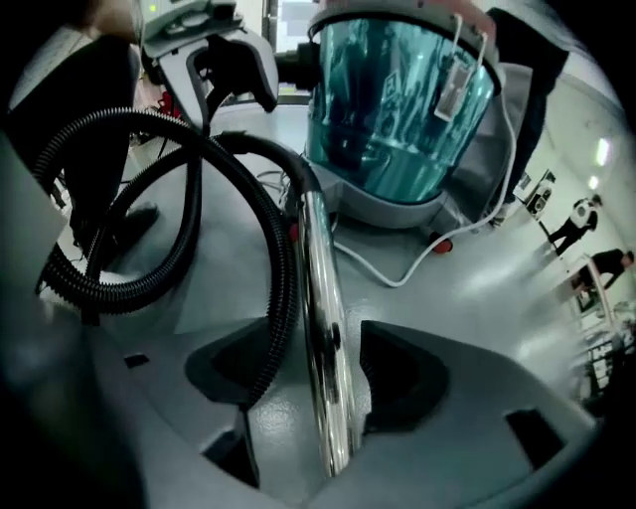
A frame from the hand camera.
the point at column 251, row 283 depth value: 0.234m
deeper object, the point at column 254, row 196 vs the point at column 353, row 214: the point at column 353, row 214
greater camera distance (the point at column 278, row 370, the point at column 208, row 183): the point at column 208, row 183
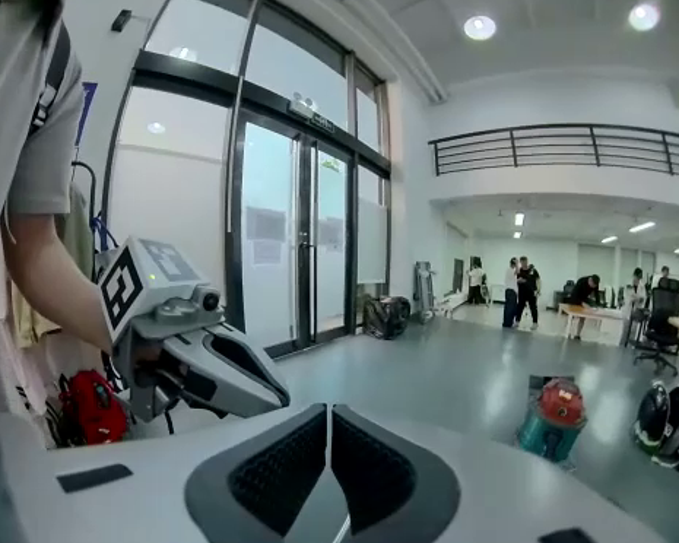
the point at column 435, row 342 depth value: 2.844m
deeper object, the point at column 327, row 98 vs the point at column 399, row 251: the point at column 399, row 251
greater camera distance (the point at column 295, row 340, the point at column 495, row 410): the point at column 295, row 340
